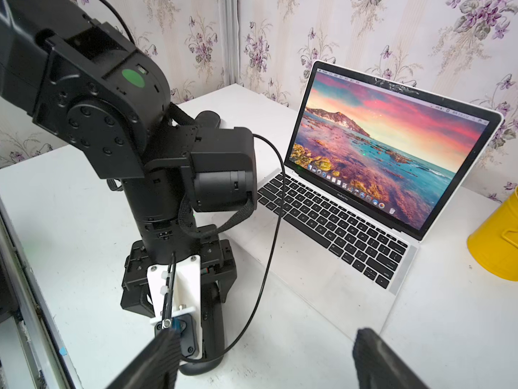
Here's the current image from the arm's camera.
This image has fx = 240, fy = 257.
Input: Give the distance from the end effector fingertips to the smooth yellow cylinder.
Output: 44.0 cm.
